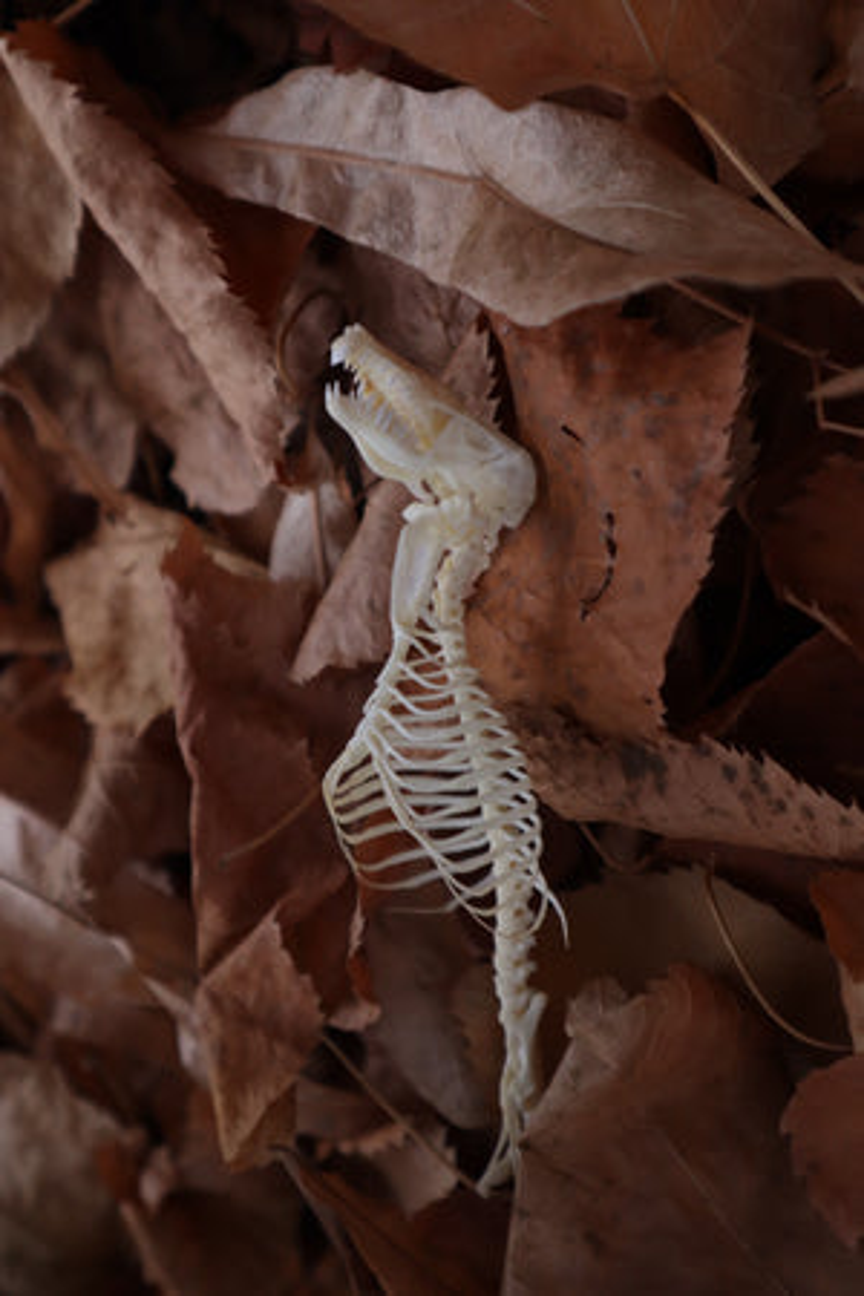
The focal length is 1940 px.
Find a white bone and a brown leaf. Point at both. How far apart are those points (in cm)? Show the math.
White bone: pixel (444, 698), depth ≈ 19.6 cm
Brown leaf: pixel (488, 191), depth ≈ 17.9 cm
Offset across the image ≈ 4.7 cm
Depth offset = 19.6 - 17.9 = 1.7 cm
Straight-line distance = √(offset across the image² + depth offset²) = √(4.7² + 1.7²) = 5.0 cm
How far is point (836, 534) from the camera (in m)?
0.182
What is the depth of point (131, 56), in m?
0.224
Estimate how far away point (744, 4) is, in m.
0.174
